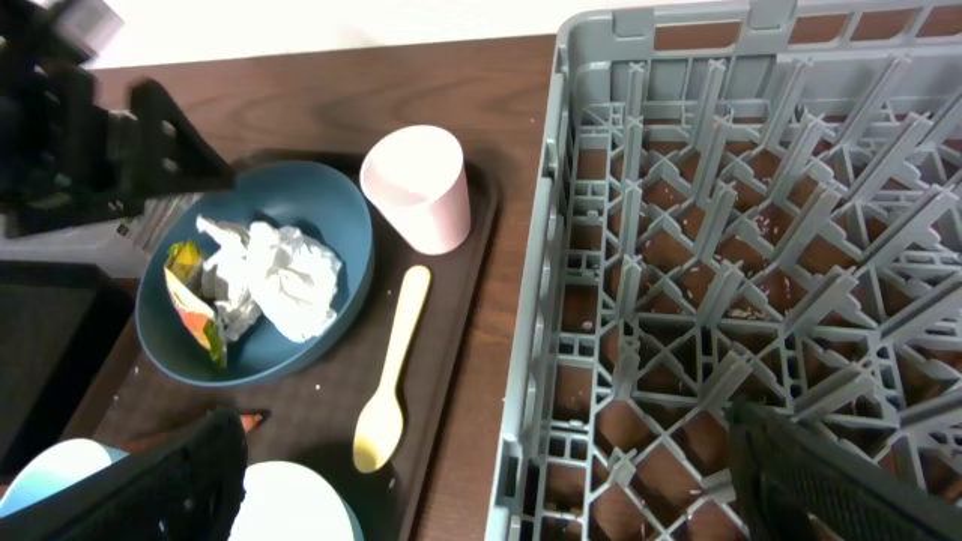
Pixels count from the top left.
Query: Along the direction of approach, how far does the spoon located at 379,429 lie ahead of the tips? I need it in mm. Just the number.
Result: 191
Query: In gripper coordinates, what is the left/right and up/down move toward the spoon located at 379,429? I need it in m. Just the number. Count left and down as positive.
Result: (0.069, 0.172)
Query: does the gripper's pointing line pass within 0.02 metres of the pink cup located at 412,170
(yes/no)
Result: no
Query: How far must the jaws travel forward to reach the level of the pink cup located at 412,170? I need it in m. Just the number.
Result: 0.303
